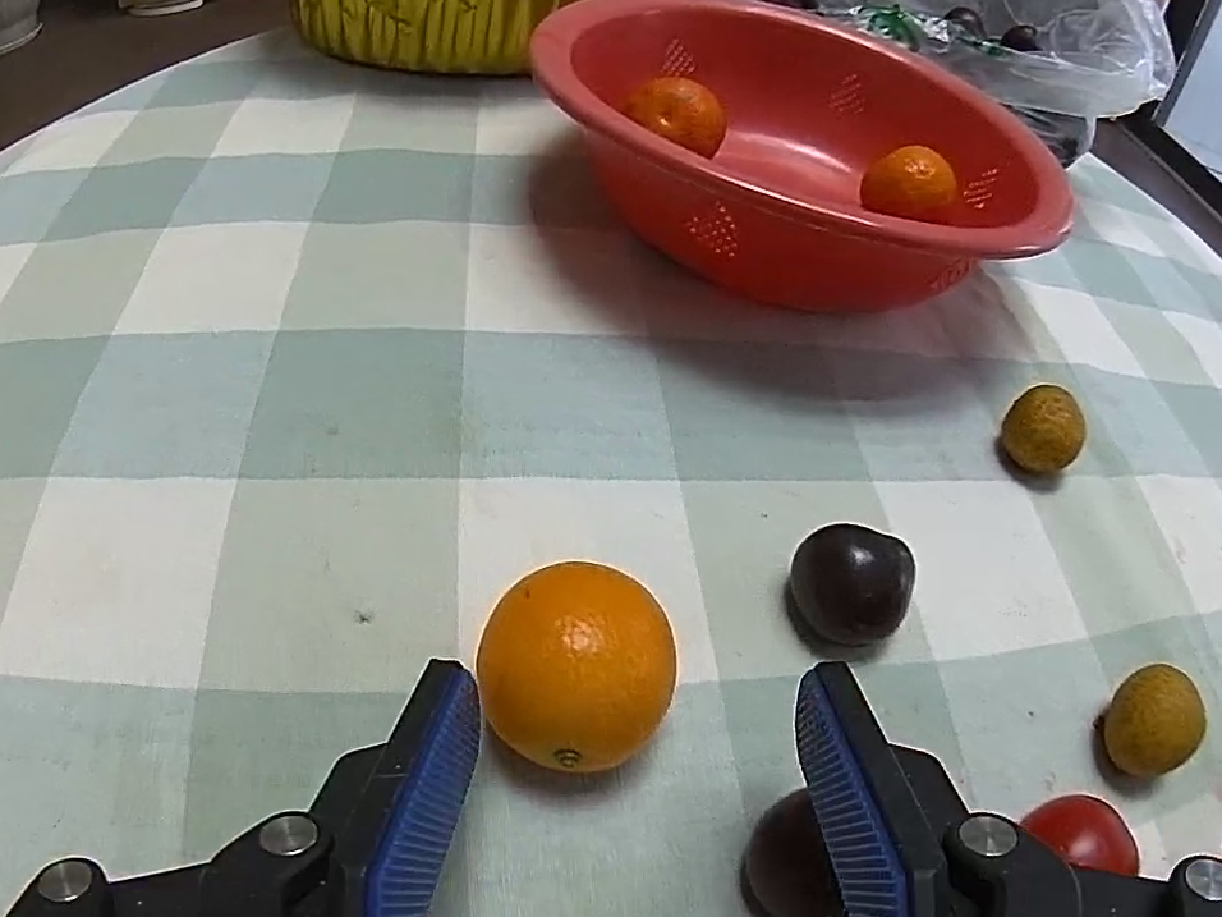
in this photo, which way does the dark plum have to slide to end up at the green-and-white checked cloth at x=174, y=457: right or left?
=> left
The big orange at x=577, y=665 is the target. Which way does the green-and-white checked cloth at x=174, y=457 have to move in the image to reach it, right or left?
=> right
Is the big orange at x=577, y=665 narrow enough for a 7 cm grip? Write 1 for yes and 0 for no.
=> 1
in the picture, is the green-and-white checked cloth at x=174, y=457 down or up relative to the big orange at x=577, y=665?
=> up
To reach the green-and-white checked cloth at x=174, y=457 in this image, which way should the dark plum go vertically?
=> up
